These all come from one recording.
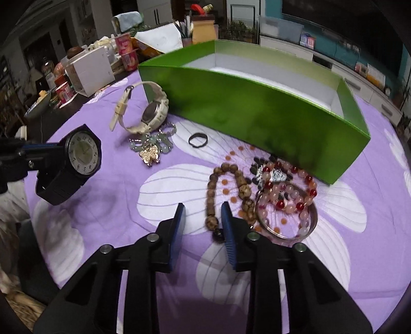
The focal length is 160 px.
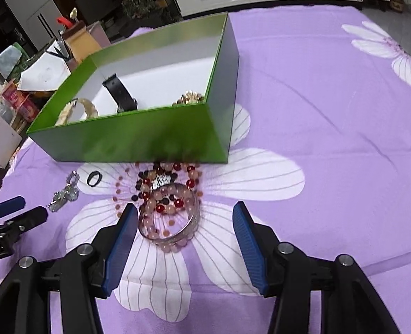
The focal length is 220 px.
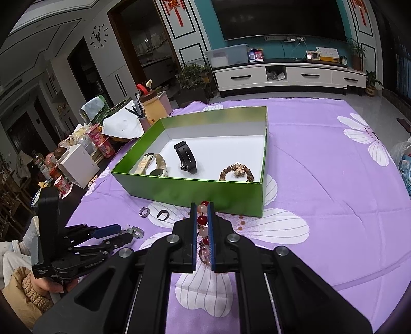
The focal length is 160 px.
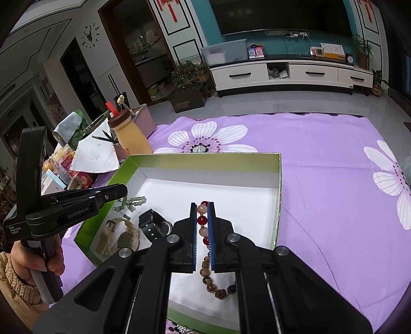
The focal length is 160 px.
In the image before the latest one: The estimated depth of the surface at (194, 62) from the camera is 1.836 m.
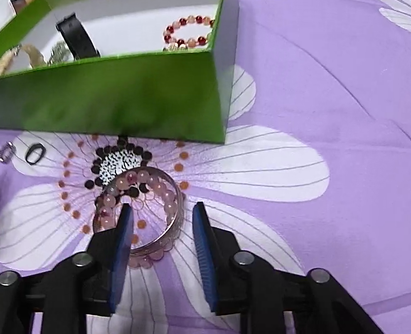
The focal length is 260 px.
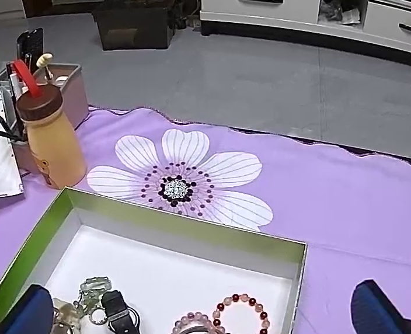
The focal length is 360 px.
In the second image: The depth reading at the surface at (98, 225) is 0.201 m.
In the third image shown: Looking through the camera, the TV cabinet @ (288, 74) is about 1.367 m away.
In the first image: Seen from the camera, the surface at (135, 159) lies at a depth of 0.169 m.
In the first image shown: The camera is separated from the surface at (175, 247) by 0.081 m.
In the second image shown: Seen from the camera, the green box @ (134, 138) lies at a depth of 0.193 m.
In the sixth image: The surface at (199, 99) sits 1.461 m from the camera.
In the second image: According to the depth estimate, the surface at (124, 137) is 0.194 m from the camera.
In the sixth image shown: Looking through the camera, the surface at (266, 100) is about 1.443 m away.
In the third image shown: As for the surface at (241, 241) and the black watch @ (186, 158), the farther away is the black watch @ (186, 158).
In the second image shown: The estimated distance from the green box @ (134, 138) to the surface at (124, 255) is 0.124 m.
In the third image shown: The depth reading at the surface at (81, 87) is 2.560 m.
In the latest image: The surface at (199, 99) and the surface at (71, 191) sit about 1.118 m from each other.
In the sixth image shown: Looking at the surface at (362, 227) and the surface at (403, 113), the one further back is the surface at (403, 113).
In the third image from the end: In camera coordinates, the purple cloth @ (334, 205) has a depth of 0.170 m.
